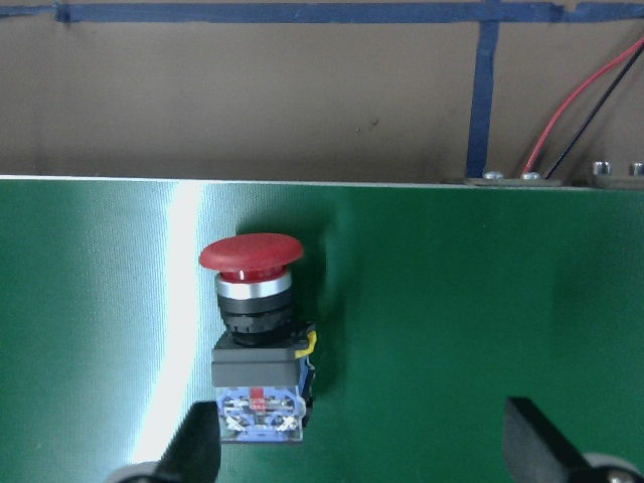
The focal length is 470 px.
Need the red button's length.
A: 82 millimeters
B: 38 millimeters
B

Range to the red button?
A: 344 millimeters
B: 85 millimeters
C: 171 millimeters
C

